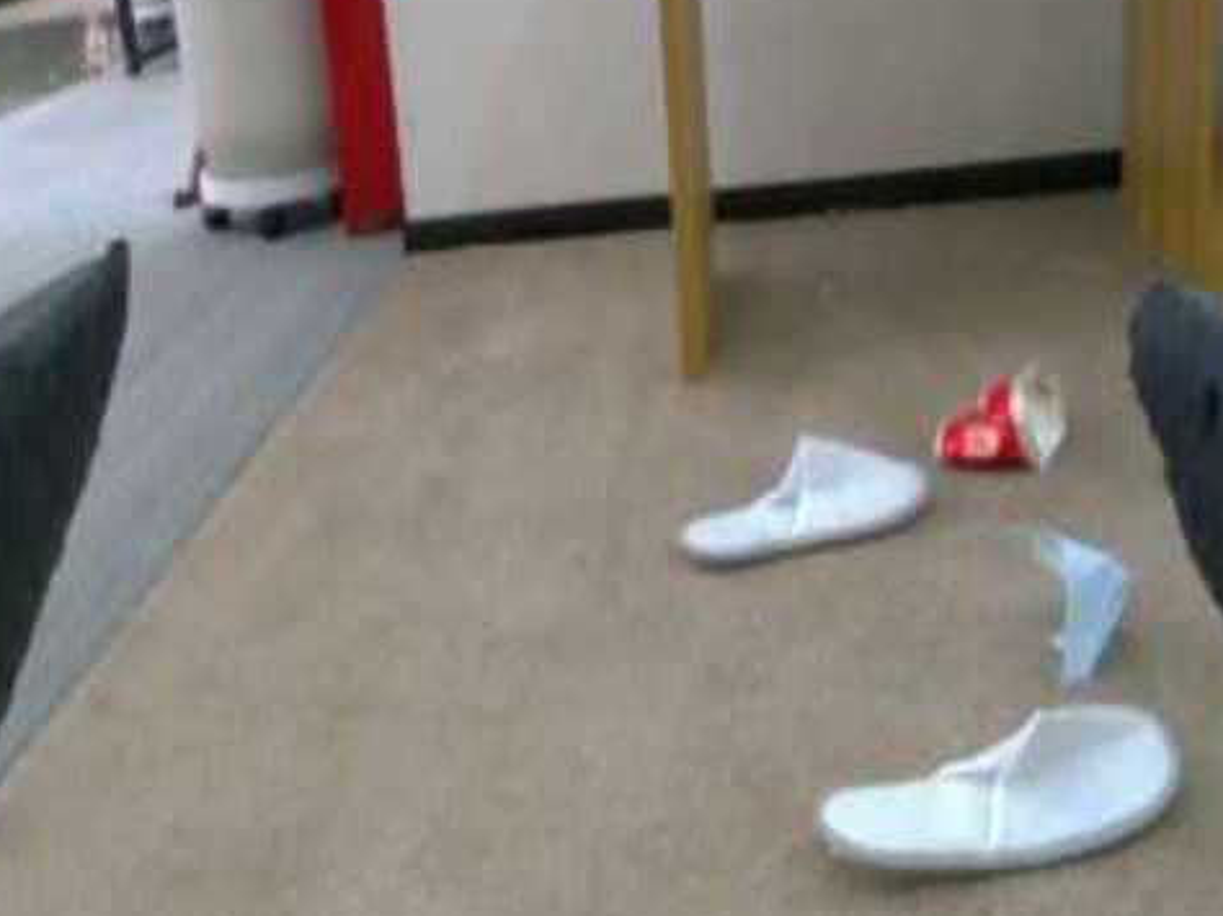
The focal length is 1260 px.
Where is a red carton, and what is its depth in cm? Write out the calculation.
Location: (997, 421)
Opposite edges: (945, 421), (1064, 421)
Size in pixels = 1064 - 945 = 119 px
True size ~ 11.5 cm
Distance = focal length * true size / size in pixels = 1260 * 11.5 / 119 = 121.8 cm
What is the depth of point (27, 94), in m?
4.656
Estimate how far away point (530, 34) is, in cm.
214.5
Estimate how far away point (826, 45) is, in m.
2.061
